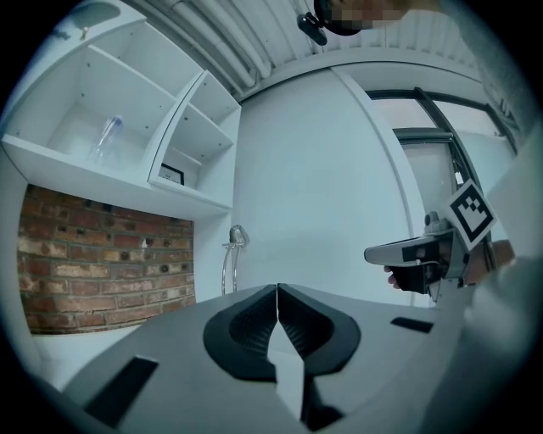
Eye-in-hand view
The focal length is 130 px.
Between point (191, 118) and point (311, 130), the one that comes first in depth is point (191, 118).
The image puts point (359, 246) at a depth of 54 cm.
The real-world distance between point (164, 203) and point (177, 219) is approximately 27 cm.
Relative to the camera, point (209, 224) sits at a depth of 51 cm.
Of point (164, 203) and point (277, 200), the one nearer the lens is point (164, 203).
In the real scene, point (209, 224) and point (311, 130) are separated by 83 cm, point to point.
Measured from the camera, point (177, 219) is 54 cm away.
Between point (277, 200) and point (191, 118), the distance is 58 cm.
